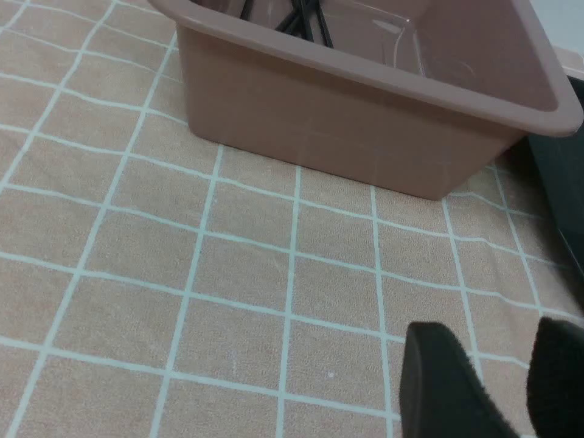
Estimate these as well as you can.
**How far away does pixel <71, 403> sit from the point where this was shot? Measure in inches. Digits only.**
8.5

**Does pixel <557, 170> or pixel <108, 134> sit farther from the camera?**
pixel <557, 170>

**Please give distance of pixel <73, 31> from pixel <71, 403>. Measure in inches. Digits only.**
9.8

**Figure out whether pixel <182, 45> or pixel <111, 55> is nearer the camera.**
pixel <182, 45>

